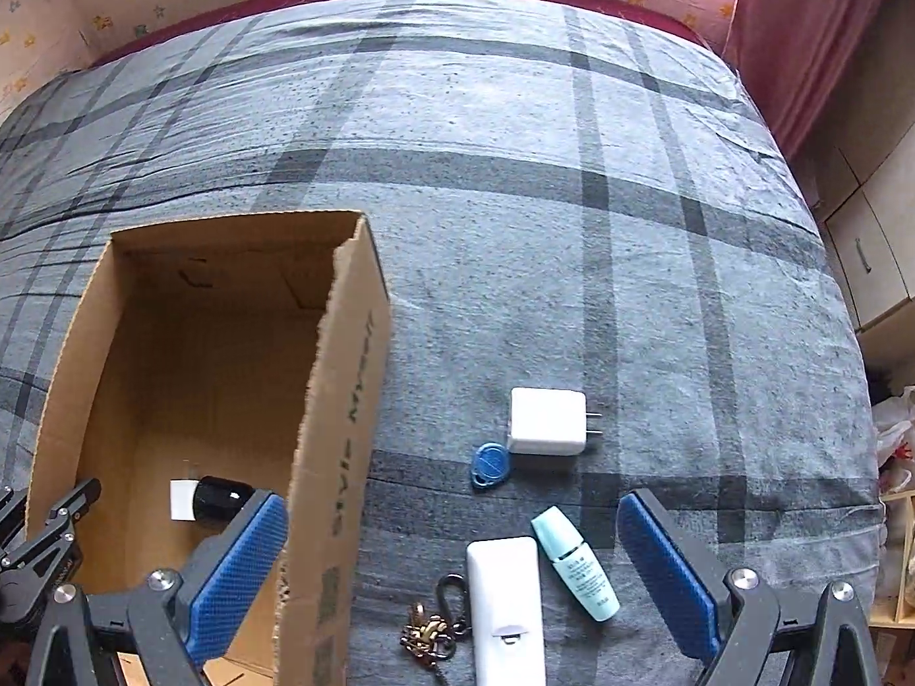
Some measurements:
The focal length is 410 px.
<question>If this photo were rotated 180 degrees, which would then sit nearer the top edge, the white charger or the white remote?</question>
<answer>the white remote</answer>
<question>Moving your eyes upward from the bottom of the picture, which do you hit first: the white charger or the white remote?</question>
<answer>the white remote</answer>
